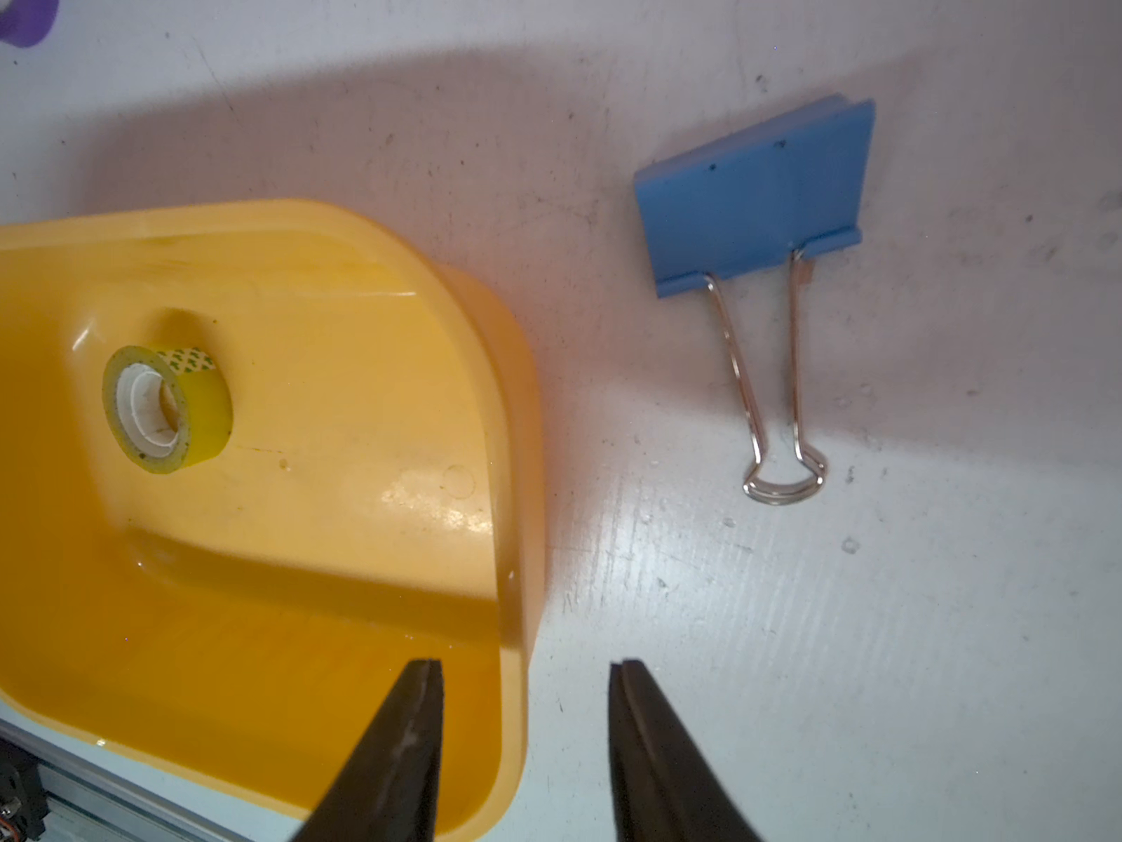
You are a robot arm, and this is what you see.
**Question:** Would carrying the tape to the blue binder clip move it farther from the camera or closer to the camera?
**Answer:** closer

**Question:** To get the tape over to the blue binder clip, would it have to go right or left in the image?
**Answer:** right

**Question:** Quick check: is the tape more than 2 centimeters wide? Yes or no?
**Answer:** yes

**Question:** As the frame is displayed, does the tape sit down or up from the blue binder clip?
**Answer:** down

